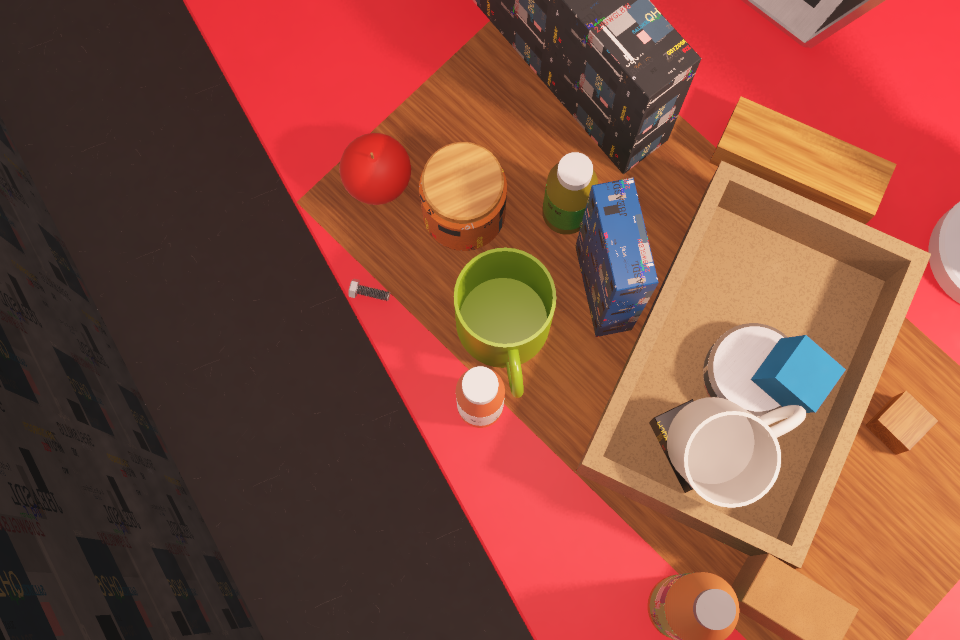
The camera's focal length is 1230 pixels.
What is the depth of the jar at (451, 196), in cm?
107.3
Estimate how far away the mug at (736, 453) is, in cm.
102.5
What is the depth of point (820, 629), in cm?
100.3
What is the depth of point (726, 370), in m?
1.095
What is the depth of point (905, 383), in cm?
113.1
